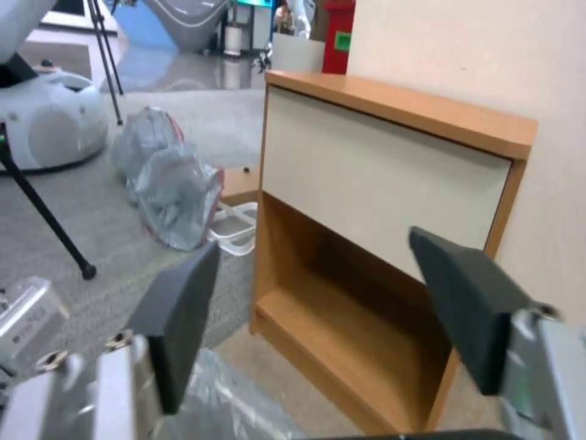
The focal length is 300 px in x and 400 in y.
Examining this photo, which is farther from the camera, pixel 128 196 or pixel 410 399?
pixel 128 196

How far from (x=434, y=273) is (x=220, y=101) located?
2.780 m

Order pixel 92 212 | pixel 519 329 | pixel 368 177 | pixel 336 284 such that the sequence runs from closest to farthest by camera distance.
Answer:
pixel 519 329
pixel 368 177
pixel 336 284
pixel 92 212

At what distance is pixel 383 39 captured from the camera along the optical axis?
28.17 inches

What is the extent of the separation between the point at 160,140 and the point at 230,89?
226.0 cm

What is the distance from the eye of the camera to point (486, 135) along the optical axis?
32.7 cm

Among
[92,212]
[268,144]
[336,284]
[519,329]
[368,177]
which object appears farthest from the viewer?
[92,212]

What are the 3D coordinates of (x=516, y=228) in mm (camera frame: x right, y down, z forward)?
(480, 15, 630)

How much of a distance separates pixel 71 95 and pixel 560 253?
1.631 metres

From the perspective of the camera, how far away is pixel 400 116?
37.8 cm

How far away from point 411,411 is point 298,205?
349mm

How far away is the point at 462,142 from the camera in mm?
358

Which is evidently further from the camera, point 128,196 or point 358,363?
point 128,196

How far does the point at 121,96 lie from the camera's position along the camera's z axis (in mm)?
2178

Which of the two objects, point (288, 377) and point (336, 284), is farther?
point (336, 284)

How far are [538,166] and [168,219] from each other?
96.9cm

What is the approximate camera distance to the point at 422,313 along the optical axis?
29.47 inches

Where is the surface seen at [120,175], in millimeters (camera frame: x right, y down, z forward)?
(-712, -139, 1228)

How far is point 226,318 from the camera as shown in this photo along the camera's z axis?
0.737m

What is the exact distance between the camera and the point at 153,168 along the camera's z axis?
0.920 meters

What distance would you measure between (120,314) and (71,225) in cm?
40.1

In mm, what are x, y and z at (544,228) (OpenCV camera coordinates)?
(516, 14, 602)

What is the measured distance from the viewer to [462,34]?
24.36 inches
